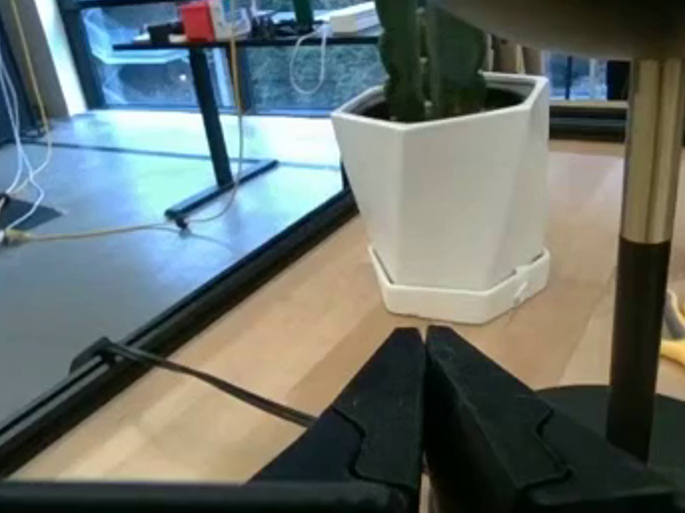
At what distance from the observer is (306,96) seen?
3821 millimetres

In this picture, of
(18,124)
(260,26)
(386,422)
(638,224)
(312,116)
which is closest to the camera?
(386,422)

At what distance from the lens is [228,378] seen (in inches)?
16.06

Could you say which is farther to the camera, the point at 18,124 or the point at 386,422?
the point at 18,124

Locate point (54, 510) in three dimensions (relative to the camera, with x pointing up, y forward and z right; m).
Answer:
(-0.014, 0.036, -0.016)

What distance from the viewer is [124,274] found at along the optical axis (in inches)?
102.92

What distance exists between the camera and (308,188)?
3.258 m

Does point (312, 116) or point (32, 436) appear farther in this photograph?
point (312, 116)

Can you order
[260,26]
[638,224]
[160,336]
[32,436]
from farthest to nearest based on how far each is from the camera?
[260,26] > [160,336] > [32,436] > [638,224]

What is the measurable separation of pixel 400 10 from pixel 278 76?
361.1 cm

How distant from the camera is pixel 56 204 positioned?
11.087ft

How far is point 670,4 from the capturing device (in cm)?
12.5

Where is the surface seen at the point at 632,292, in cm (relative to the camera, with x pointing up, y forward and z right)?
(-1.1, 20.2, 9.2)

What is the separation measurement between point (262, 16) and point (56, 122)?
2.785 metres

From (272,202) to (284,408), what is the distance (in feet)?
9.253

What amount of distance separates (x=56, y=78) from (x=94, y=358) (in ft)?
15.511

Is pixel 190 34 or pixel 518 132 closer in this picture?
pixel 518 132

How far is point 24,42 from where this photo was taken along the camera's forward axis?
14.417 ft

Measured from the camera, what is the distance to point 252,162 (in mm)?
3550

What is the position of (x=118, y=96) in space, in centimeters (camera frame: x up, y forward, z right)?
(116.7, 474.6, -163.0)

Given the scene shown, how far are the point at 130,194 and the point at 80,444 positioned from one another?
10.442 feet

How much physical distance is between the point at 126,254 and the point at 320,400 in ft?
8.404

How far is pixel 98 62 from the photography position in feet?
15.315
